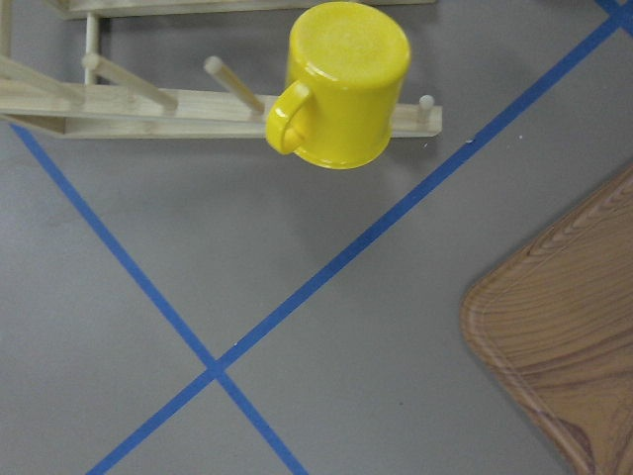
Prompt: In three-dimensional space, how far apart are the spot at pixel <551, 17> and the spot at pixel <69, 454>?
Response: 514 mm.

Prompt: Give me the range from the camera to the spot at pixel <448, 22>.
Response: 340 mm.

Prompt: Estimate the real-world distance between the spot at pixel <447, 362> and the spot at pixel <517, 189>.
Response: 137 mm.

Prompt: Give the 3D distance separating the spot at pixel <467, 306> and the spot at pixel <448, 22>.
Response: 209 mm.

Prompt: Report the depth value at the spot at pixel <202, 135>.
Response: 354 mm.

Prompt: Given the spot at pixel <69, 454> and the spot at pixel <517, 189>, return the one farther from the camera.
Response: The spot at pixel <69, 454>.

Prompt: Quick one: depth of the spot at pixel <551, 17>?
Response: 330 mm.

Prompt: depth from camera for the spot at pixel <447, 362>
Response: 339 mm.

